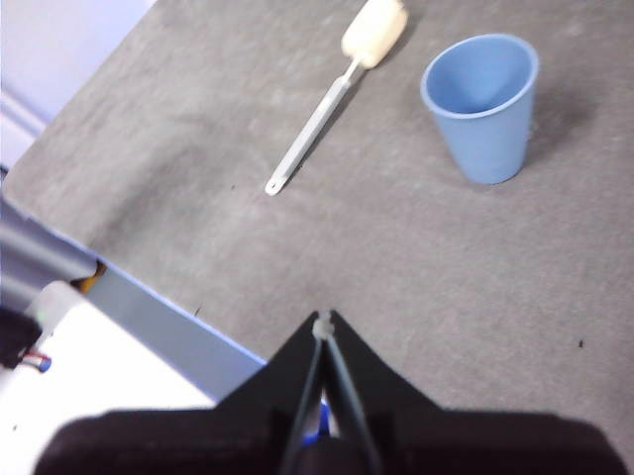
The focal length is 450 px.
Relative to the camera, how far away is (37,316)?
0.542 meters

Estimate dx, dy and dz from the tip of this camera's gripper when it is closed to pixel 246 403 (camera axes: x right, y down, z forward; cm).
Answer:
(-1.4, 0.4, -5.3)

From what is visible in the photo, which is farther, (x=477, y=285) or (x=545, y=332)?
(x=477, y=285)

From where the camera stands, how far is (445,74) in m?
0.358

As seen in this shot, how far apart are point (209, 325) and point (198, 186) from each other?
191 mm

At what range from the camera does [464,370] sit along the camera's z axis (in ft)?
1.118

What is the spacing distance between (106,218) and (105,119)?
0.695ft

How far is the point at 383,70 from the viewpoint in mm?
530

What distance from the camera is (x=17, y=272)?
4.982 ft

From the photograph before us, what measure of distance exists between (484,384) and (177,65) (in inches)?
25.36

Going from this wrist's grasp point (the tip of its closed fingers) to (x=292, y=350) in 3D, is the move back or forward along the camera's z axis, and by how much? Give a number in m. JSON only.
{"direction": "back", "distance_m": 0.031}

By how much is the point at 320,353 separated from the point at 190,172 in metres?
0.510

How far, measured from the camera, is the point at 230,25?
2.333ft

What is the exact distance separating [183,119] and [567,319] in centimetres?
53.9

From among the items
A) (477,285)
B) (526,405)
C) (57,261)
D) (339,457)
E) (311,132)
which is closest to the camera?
(339,457)

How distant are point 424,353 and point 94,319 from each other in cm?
37.0

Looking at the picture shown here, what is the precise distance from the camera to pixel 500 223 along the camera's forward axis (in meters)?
0.385

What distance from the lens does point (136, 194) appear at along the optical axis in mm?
597

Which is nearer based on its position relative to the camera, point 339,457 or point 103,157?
point 339,457

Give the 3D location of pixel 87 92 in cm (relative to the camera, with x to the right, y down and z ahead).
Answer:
(-41.5, -25.2, 78.5)

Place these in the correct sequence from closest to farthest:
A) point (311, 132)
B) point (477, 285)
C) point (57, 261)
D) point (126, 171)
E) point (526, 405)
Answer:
1. point (526, 405)
2. point (477, 285)
3. point (311, 132)
4. point (126, 171)
5. point (57, 261)

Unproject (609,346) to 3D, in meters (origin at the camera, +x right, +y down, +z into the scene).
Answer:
(0.198, 0.077, 0.311)

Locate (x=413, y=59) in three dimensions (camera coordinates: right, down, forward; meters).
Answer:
(0.103, -0.205, 0.520)

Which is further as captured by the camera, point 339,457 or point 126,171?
point 126,171

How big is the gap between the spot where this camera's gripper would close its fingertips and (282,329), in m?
0.293

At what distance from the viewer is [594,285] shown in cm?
33.3

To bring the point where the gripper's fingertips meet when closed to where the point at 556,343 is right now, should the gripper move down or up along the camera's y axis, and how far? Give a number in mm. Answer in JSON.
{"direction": "down", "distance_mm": 52}
